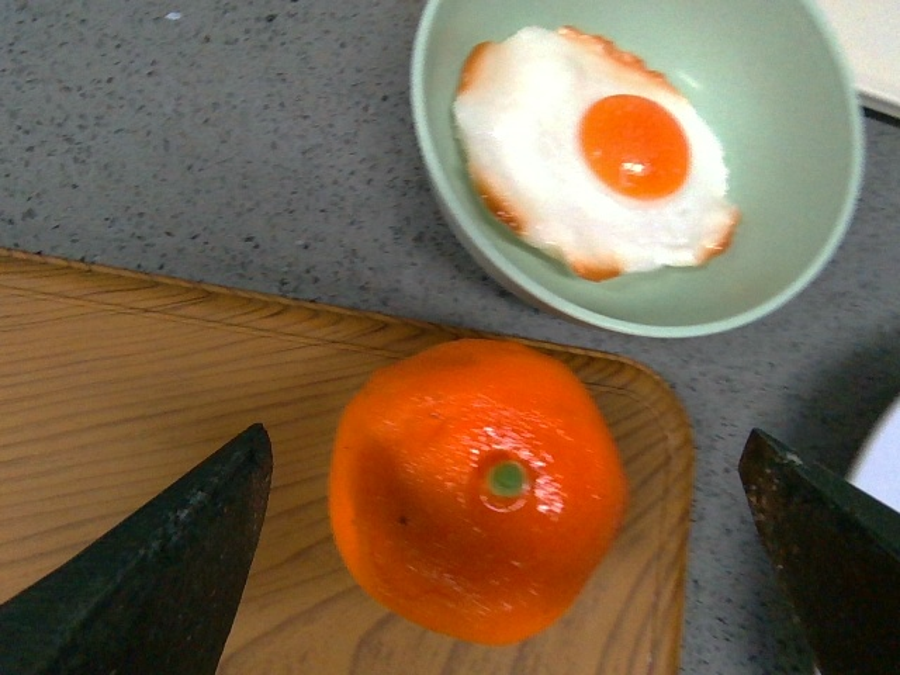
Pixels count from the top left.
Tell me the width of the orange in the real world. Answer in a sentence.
Edge to edge, the orange spans 6.6 centimetres.
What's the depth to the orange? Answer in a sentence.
In camera coordinates, the orange has a depth of 11.3 centimetres.
